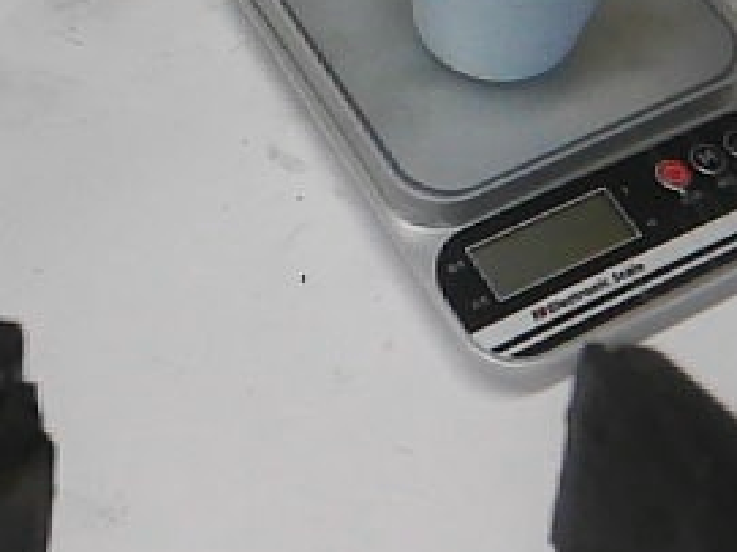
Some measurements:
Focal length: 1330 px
Compute the depth of pixel (93, 208) in camera coordinates. Give it in centimeters. Leave out the unit.
45.2

Estimate the camera's range to pixel (213, 199). Give it in centimeters. Leave out the unit.
45.6

Can you tell how far pixel (542, 63) is from the camera (centimeters)? Leave out the unit.
43.3

Work out how far pixel (580, 333) is from the camera's viewpoint. Give it in centimeters. Leave out the unit.
41.6

I'd like the distance from the camera to pixel (82, 346). Give it in centimeters. Leave out the unit.
42.6

the camera and pixel (692, 66) less than 63 centimeters apart? (Y/N)
Y.

What's the range from the camera to pixel (599, 433) (centimeters)? Leave out the unit.
11.5

